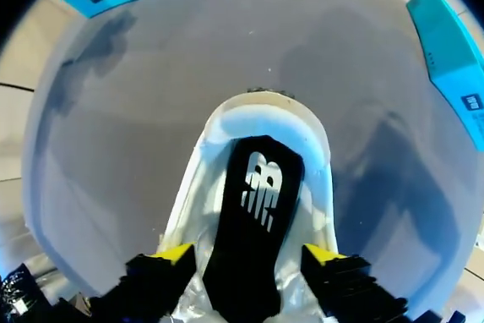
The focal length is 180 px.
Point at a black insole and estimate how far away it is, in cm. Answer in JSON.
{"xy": [264, 172], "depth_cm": 13.3}
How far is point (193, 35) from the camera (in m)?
0.159
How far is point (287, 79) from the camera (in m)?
0.166
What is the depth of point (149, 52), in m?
0.162
